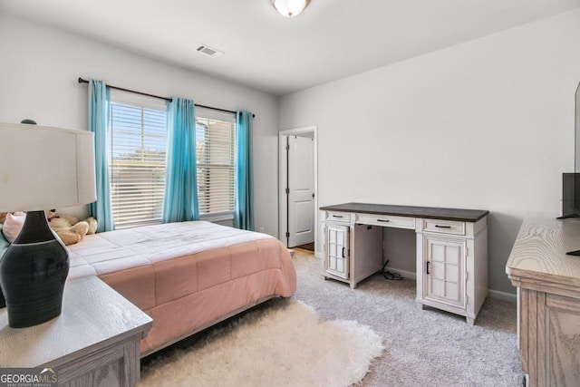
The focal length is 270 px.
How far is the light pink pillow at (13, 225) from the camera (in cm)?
169.3
